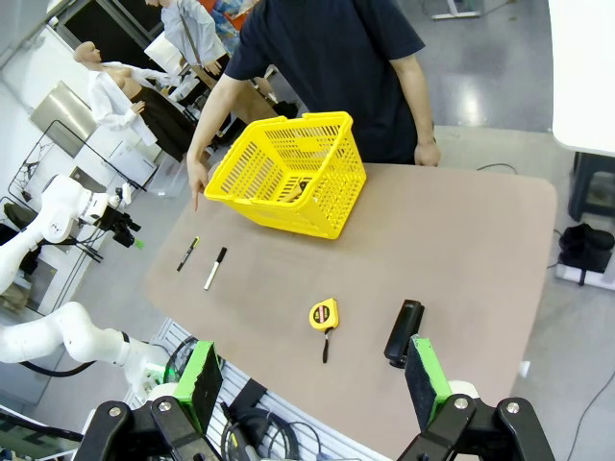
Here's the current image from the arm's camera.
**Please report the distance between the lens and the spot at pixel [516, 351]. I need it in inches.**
18.1in or so.

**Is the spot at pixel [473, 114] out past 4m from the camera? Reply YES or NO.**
NO

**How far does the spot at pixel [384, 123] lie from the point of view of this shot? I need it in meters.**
Roughly 0.845m from the viewpoint.

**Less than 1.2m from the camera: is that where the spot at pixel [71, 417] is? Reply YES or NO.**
NO

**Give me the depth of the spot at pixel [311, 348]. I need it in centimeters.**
Its depth is about 68.6cm.

